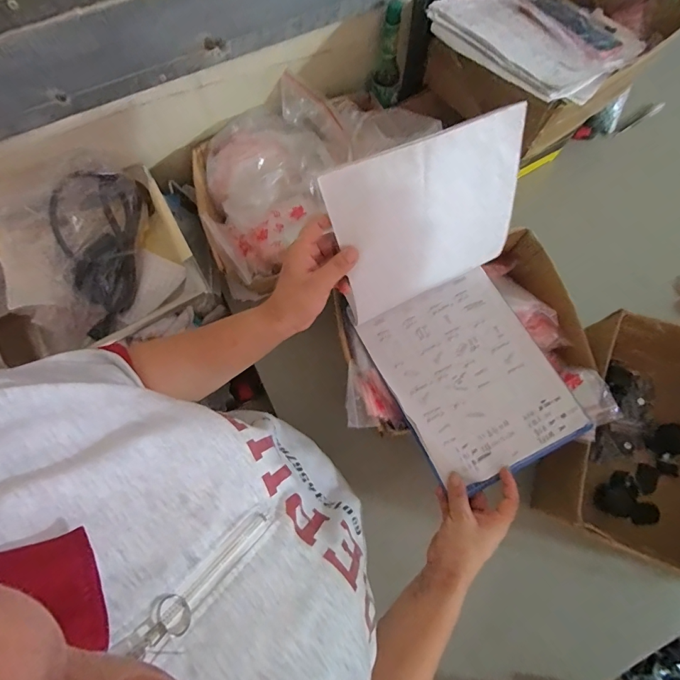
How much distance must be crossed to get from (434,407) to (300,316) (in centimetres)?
23.4

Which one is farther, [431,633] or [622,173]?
[622,173]

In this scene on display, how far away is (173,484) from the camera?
25.7cm

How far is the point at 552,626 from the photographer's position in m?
0.570

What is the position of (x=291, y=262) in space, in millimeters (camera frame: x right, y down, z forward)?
(-49, -79, 385)

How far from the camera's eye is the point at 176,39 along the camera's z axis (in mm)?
495

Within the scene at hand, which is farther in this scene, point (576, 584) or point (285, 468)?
point (576, 584)

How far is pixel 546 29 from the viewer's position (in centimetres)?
55.2

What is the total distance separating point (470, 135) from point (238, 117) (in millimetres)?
436

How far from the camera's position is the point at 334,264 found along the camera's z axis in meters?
0.398

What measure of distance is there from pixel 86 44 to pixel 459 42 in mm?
475

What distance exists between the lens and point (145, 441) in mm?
264

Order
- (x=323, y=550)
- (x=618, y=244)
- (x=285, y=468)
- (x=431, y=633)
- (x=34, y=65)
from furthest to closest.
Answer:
(x=618, y=244)
(x=34, y=65)
(x=431, y=633)
(x=285, y=468)
(x=323, y=550)

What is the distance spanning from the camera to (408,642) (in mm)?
387

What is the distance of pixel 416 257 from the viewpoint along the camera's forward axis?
1.465 ft

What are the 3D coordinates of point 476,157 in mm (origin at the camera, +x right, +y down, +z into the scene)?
(134, -179, 372)

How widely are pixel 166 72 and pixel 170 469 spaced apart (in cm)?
54.1

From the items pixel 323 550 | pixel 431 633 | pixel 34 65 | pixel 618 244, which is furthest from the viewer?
pixel 618 244

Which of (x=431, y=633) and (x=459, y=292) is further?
(x=459, y=292)

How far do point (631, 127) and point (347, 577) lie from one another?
97.7cm

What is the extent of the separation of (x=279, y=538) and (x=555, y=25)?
2.508 feet

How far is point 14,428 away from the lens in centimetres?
22.0

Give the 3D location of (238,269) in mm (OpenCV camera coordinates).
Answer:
(-155, -108, 577)
